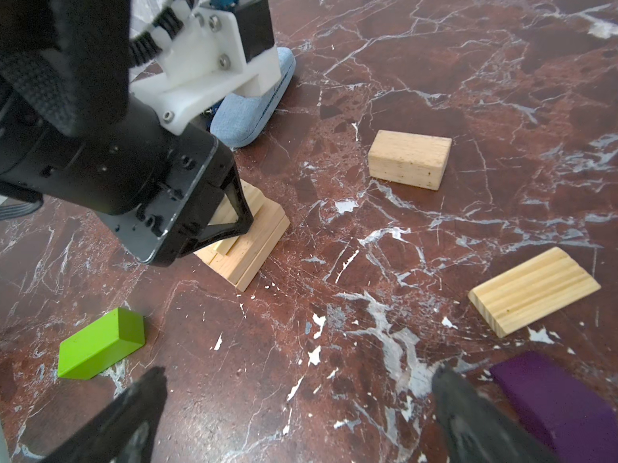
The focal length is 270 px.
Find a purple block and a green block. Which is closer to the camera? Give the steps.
Purple block: at (556, 399), depth ≈ 13.4 cm
Green block: at (100, 343), depth ≈ 22.6 cm
Compare the depths: 13.4 < 22.6
Answer: purple block
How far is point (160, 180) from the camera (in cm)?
13.6
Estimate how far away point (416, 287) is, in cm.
19.9
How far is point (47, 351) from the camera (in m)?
0.278
